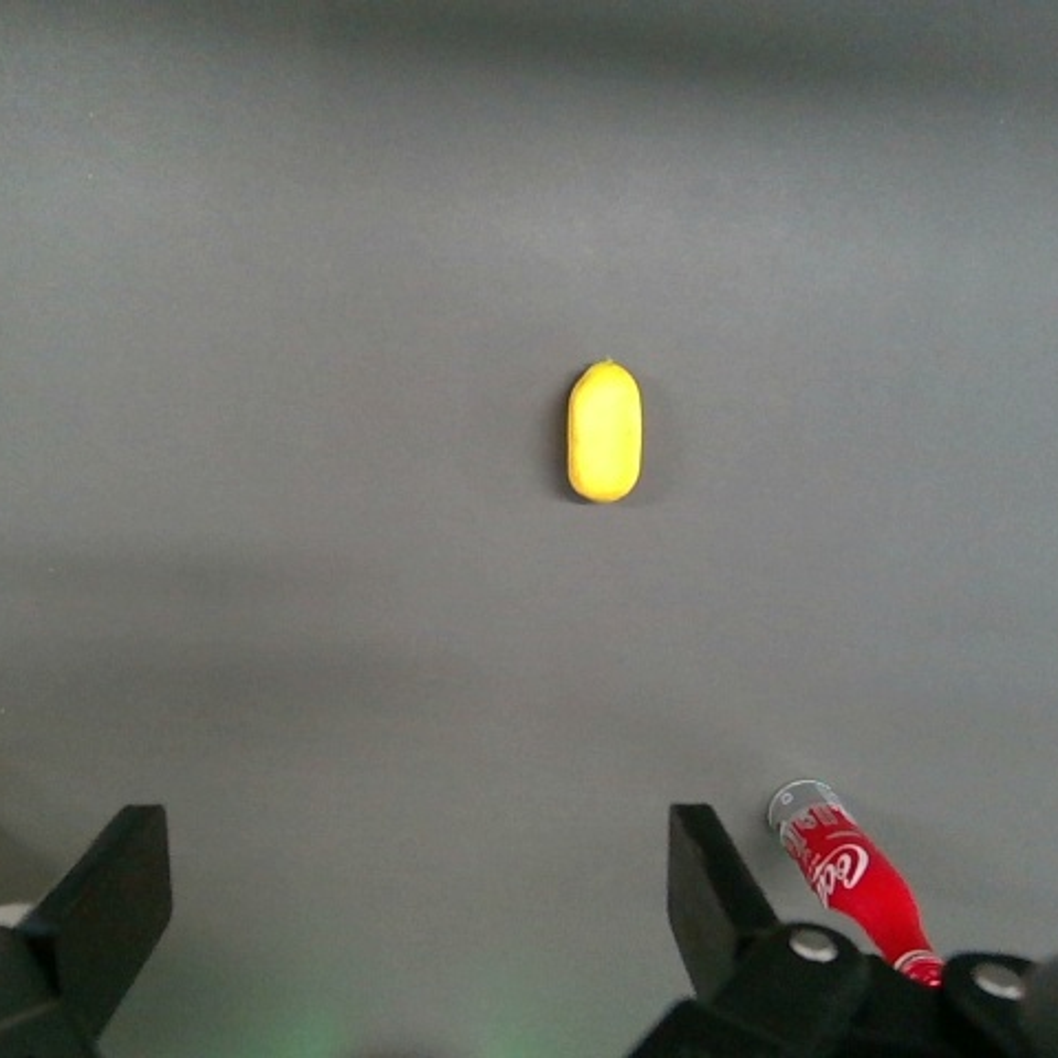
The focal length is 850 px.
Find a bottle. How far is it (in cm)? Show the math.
Location: (849, 882)
Edges: (832, 908), (889, 860)
Size in the image = √((889 − 832)² + (908 − 860)²) = 75 px
Actual size ≈ 4.8 cm
Depth = focal length × actual size / size in the image = 850 × 4.8 / 75 = 54.4 cm
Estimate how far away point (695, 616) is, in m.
0.592
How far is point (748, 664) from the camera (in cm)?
60.2
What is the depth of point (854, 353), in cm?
55.5
